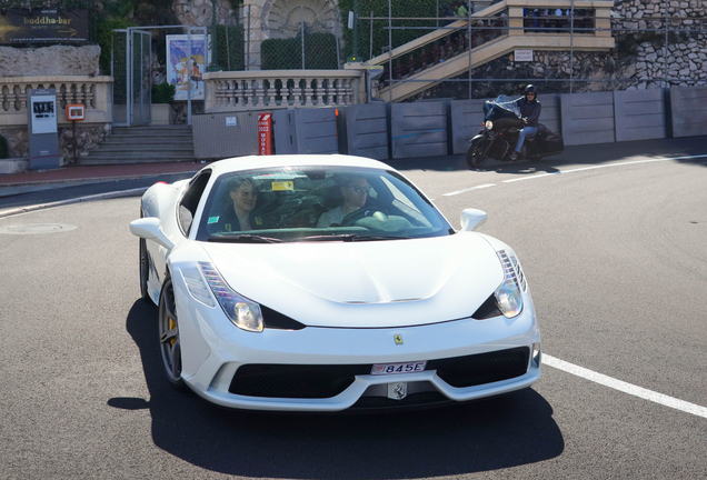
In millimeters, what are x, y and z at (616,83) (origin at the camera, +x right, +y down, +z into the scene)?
(9606, -5707, 29625)

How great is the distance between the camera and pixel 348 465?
3.58m

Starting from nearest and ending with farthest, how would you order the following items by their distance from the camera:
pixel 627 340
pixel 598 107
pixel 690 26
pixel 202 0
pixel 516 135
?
pixel 627 340, pixel 516 135, pixel 598 107, pixel 690 26, pixel 202 0

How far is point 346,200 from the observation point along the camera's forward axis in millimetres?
5266

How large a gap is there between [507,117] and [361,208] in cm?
1209

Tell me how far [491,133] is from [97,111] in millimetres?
12347

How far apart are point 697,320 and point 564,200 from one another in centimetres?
647

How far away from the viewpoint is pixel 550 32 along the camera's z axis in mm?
27859

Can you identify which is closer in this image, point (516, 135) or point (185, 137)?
point (516, 135)

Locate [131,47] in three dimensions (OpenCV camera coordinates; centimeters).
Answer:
(-660, -574, 2412)

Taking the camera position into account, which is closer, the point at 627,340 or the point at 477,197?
the point at 627,340

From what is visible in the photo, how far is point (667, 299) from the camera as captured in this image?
6.73 m

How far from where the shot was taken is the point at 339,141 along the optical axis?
64.6 feet

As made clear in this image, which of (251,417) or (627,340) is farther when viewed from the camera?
(627,340)

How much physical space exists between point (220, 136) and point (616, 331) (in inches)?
644

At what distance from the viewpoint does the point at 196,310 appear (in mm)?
4051

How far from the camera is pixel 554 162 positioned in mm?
17344

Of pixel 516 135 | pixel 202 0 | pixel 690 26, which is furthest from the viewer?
pixel 202 0

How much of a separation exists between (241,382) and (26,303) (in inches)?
142

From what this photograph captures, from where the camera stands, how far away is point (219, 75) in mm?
22578

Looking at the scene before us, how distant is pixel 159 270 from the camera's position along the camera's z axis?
546 cm

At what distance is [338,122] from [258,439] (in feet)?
53.3

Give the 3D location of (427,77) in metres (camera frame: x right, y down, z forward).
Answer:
(2.47, -5.44, 27.06)
